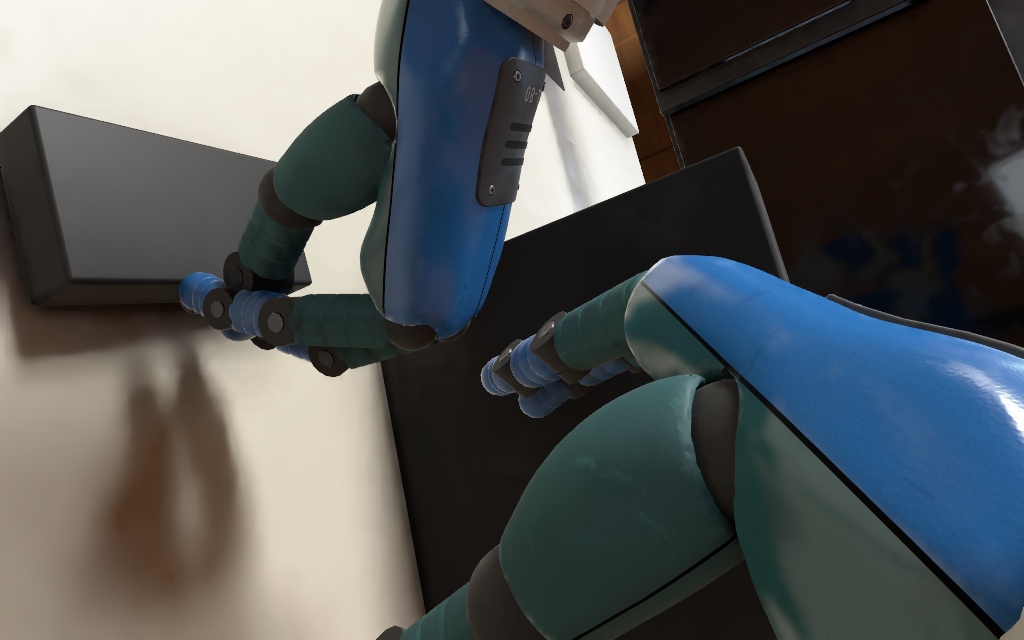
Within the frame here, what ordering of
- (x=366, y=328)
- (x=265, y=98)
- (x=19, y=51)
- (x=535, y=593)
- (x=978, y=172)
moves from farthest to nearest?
(x=978, y=172) > (x=265, y=98) > (x=19, y=51) > (x=366, y=328) > (x=535, y=593)

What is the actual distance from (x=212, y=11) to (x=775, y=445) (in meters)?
0.340

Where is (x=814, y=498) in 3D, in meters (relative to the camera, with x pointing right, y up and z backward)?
(0.032, -0.019, -0.061)

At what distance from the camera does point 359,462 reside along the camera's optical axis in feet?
0.971

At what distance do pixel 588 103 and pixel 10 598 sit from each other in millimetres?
924

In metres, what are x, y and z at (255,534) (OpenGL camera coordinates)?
(-0.103, -0.086, -0.237)

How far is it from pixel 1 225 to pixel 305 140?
0.374ft

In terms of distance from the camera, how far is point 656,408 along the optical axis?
3.36 inches

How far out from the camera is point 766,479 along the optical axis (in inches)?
2.68

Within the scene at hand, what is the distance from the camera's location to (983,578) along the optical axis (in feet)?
0.157

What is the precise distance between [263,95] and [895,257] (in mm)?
558

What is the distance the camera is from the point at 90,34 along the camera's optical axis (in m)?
0.238

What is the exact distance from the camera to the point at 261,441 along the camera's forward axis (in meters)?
0.251

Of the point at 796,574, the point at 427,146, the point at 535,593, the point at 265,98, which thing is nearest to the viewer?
the point at 796,574

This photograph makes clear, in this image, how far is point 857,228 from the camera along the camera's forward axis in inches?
22.69

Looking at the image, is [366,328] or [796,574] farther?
[366,328]

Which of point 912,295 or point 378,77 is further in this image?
point 912,295

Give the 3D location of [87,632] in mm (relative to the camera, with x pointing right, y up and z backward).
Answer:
(-130, -96, -180)

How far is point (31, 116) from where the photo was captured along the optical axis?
7.28 inches

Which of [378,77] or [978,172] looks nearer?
[378,77]

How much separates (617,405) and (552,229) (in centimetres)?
20.2

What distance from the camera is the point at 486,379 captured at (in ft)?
0.674

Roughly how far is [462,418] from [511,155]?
166 millimetres
